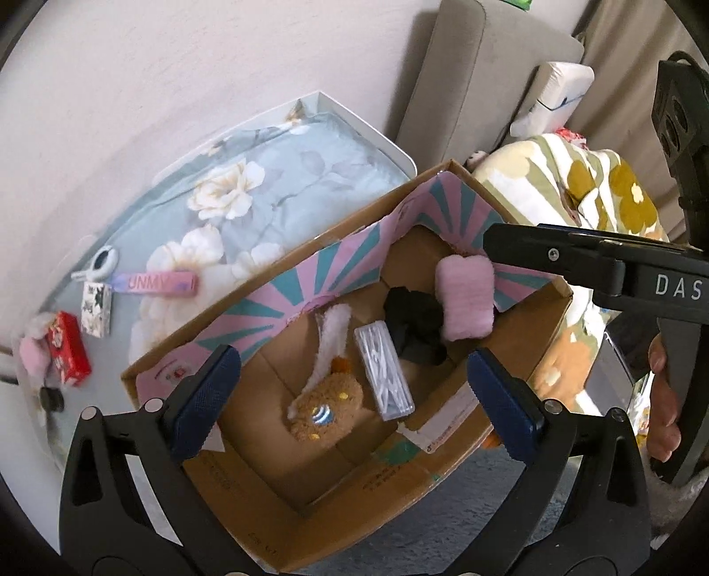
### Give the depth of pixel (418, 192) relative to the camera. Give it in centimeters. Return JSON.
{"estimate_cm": 22.3}

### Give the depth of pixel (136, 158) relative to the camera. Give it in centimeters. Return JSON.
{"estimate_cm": 20.7}

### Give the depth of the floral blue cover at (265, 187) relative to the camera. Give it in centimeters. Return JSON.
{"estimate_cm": 29.7}

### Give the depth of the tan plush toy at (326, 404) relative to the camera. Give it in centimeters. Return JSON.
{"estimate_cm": 20.6}

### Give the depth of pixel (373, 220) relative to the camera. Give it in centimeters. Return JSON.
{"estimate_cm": 21.4}

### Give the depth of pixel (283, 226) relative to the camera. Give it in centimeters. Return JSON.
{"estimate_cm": 28.4}

